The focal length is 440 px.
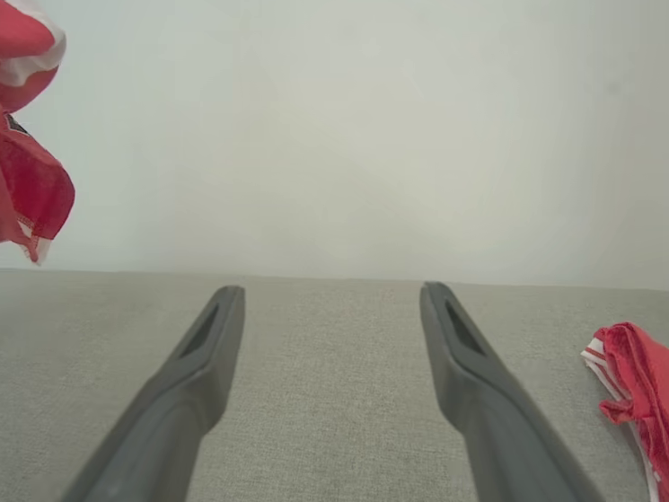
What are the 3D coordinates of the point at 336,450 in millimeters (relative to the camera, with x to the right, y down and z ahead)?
(1, 126, 267)

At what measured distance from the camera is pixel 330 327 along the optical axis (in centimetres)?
39.9

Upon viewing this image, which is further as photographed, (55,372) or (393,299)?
(393,299)

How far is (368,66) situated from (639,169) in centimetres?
37.0

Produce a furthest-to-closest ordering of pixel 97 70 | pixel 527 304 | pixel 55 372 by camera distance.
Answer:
1. pixel 97 70
2. pixel 527 304
3. pixel 55 372

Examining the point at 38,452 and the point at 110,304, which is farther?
the point at 110,304

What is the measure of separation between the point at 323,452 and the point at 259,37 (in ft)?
1.71

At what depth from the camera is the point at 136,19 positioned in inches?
23.98

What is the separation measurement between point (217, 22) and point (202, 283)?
0.34m

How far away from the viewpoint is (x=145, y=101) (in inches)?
25.34

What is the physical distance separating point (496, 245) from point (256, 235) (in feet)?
1.16

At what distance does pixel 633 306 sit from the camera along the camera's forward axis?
16.89 inches

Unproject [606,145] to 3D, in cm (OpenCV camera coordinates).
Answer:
(34.4, -13.4, 55.0)

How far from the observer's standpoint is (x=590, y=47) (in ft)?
1.71

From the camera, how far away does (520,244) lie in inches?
24.01

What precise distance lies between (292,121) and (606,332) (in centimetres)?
46.3

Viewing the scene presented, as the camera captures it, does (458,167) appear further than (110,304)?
Yes

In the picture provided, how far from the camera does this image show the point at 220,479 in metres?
0.25

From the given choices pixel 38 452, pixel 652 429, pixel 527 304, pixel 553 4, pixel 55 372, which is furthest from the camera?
pixel 553 4

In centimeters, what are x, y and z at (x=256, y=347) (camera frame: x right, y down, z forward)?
(-6.7, 8.2, 37.3)

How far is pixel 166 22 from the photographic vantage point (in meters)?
0.60

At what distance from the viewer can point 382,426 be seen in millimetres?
283

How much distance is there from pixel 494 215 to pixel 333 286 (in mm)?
263
